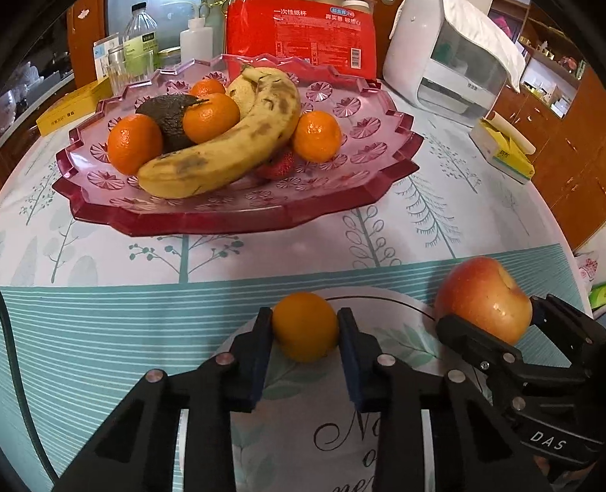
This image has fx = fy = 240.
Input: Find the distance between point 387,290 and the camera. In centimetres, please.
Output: The camera is 14.8 cm from point 387,290.
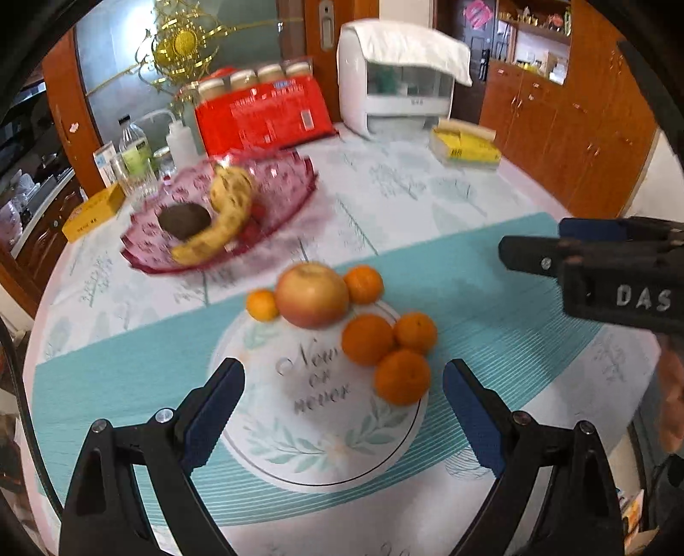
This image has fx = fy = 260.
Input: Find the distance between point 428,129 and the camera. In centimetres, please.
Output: The camera is 53.6 cm from point 428,129.
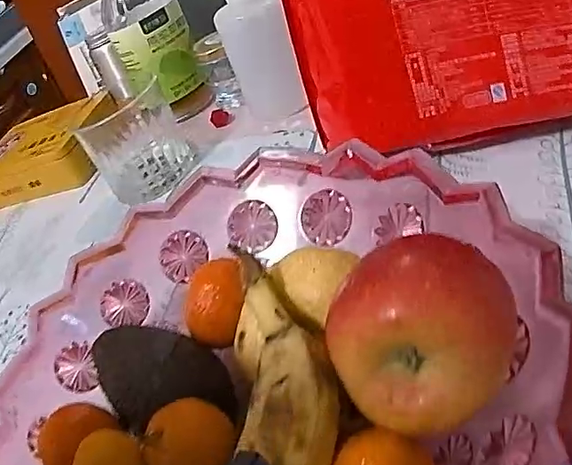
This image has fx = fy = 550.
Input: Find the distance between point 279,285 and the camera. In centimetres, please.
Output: The camera is 22.1 cm from point 279,285.
